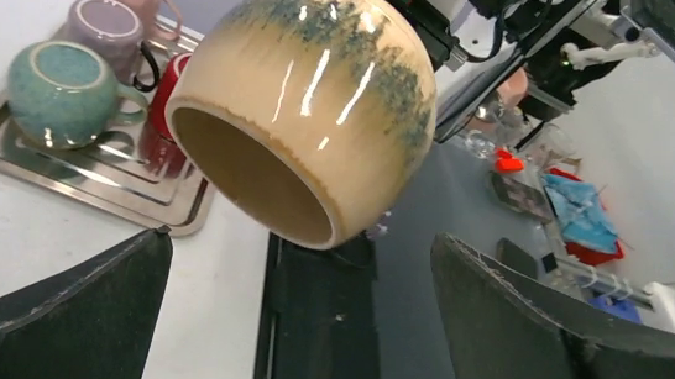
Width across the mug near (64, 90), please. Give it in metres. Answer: 0.108
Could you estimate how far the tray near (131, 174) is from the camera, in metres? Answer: 0.559
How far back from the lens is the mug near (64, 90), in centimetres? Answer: 48.1
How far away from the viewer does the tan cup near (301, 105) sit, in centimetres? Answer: 17.6
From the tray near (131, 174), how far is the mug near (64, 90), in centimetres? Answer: 11.9
